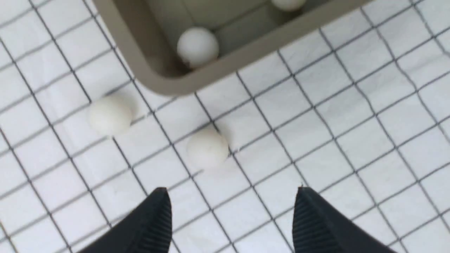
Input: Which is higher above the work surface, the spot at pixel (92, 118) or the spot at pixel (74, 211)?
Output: spot at pixel (92, 118)
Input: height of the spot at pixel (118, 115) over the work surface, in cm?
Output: 2.6
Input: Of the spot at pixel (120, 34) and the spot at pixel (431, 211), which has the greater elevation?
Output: spot at pixel (120, 34)
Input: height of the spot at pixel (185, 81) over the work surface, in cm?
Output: 8.9
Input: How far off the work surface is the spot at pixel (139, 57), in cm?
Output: 8.9
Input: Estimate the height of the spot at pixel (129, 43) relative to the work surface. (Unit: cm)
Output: 8.8
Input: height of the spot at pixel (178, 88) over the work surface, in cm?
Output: 8.9
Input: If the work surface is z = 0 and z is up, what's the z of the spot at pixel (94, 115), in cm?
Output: 3.2
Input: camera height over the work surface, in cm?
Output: 32.2
